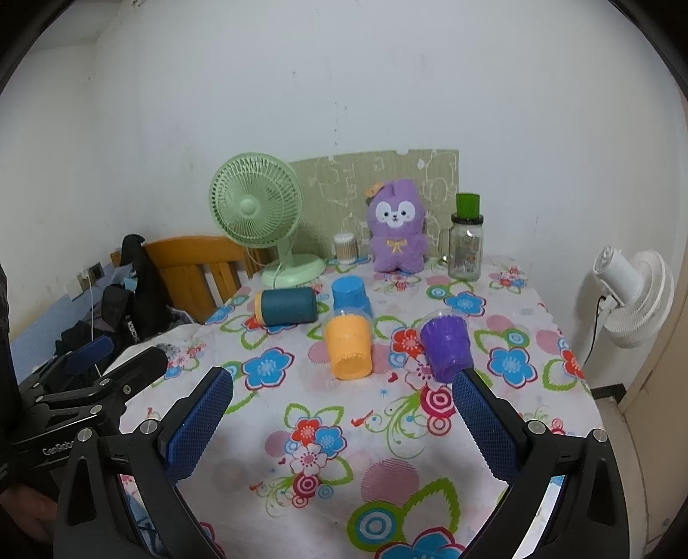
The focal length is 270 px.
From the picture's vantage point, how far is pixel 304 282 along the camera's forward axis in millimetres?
636

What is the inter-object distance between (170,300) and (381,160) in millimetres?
995

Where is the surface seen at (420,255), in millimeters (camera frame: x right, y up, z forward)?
(182, 90, 589)

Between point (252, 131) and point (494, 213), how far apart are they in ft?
2.259

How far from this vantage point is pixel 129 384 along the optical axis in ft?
0.332

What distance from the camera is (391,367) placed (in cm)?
35.9

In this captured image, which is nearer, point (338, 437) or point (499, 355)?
point (338, 437)

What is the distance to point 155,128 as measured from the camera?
63.9 cm

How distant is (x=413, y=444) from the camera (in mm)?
247

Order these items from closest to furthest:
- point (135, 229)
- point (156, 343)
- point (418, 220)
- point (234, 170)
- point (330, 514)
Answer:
point (330, 514) → point (234, 170) → point (418, 220) → point (156, 343) → point (135, 229)

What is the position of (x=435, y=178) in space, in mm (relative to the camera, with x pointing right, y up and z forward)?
(230, 285, 578)

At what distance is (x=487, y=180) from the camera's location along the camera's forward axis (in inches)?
21.34

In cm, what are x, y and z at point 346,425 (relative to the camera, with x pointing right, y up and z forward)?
(0.5, -15.4, 28.5)

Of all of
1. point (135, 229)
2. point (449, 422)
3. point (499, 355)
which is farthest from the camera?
point (135, 229)

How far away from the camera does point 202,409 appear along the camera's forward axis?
78mm

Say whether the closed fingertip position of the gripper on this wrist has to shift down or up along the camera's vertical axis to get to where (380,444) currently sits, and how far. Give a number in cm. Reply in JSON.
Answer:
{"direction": "down", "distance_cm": 12.8}

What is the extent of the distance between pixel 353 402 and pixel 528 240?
0.625 meters

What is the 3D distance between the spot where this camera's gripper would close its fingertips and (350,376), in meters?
0.227

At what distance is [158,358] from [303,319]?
35.0 cm

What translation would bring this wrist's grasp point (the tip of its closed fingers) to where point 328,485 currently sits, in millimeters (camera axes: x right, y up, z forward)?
(-15, -158, 89)

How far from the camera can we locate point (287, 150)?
62.2cm

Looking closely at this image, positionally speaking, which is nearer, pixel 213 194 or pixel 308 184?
pixel 213 194

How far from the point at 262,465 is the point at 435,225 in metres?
0.632

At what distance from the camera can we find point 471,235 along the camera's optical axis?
486 millimetres

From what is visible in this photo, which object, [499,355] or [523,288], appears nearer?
[499,355]

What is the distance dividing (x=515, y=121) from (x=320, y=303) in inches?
25.75

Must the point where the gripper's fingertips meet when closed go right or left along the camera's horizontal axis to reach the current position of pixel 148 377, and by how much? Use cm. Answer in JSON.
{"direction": "left", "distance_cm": 11.1}
